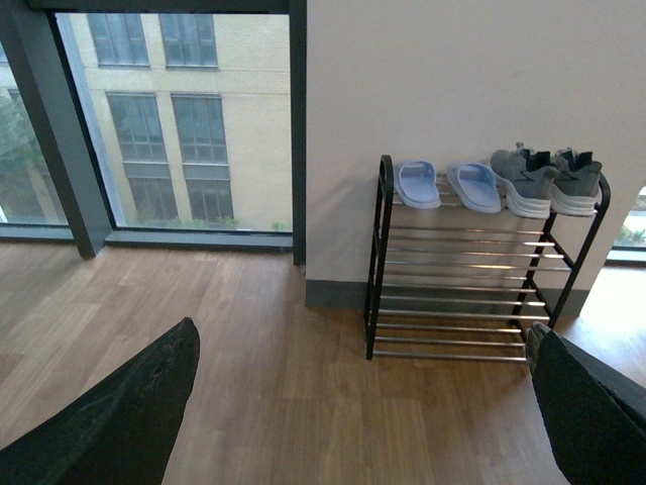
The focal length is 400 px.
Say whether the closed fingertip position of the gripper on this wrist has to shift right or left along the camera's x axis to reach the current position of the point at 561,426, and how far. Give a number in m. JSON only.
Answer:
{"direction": "right", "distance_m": 0.043}

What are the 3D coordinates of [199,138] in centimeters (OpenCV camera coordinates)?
(-43.3, -38.2, 141.1)

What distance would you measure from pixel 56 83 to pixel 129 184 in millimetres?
393

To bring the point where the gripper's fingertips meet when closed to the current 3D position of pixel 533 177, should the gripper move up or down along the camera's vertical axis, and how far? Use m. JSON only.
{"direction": "up", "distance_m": 0.167}

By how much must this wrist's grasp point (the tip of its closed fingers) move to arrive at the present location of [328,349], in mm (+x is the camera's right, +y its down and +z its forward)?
(8, 269, 1050)

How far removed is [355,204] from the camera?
3.368 ft

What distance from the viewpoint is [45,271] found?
144.5 cm

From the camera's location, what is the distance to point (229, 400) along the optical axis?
101.2 cm

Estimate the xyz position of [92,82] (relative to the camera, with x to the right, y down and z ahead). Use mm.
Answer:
(-760, -545, 1316)

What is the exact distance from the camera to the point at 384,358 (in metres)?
1.12

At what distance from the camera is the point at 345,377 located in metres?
1.07

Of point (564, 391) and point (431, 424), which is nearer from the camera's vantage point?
point (564, 391)

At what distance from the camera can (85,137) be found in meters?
1.40

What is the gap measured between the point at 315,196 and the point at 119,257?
0.92 metres

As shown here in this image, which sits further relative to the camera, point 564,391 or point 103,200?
point 103,200

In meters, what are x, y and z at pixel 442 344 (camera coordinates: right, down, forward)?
(0.336, 0.270, 1.123)

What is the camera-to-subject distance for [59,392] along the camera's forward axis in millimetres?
1024

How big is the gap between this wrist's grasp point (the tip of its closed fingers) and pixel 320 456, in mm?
906

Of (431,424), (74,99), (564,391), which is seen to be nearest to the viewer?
(564,391)

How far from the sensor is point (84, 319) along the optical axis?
4.080 feet

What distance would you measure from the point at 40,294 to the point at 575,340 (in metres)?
1.70

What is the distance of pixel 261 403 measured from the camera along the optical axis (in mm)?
1007

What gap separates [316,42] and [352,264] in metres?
0.57

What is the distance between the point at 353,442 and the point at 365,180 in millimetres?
617

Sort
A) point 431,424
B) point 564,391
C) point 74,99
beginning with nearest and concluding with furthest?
point 564,391 → point 431,424 → point 74,99

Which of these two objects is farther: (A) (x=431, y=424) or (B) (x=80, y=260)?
(B) (x=80, y=260)

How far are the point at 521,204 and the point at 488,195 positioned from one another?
7.0 centimetres
